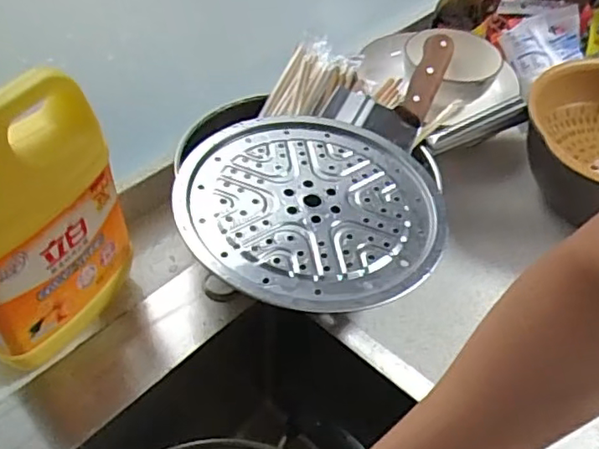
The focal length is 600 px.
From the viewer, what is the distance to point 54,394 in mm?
509

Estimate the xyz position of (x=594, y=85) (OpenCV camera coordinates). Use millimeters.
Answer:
(348, -164, 705)

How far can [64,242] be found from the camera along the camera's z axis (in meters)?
0.45

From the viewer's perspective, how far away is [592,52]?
81.0 centimetres

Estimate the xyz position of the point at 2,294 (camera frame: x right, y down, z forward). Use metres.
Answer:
(-0.210, 0.049, 0.418)

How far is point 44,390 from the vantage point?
505 mm

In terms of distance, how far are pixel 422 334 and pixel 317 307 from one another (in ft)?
0.46

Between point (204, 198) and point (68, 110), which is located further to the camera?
point (204, 198)

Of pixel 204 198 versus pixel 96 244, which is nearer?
pixel 96 244

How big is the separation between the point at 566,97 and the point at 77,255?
57.5cm

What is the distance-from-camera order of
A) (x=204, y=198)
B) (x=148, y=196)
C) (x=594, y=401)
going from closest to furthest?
(x=594, y=401), (x=204, y=198), (x=148, y=196)

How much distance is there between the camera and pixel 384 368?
20.72 inches

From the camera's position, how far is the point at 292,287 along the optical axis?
0.47 metres

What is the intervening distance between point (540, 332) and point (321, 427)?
259mm

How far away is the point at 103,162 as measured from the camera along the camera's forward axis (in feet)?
1.51

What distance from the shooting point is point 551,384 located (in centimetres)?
33.5

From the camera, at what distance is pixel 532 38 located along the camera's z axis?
0.83 meters

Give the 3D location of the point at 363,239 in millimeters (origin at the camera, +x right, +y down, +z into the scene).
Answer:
(56, 14, 521)

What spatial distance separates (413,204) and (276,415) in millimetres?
326

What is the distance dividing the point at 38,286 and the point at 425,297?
0.34 meters

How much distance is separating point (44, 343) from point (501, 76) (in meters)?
0.58

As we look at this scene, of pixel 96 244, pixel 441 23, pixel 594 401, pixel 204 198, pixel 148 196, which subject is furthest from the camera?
pixel 441 23

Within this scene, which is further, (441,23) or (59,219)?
(441,23)
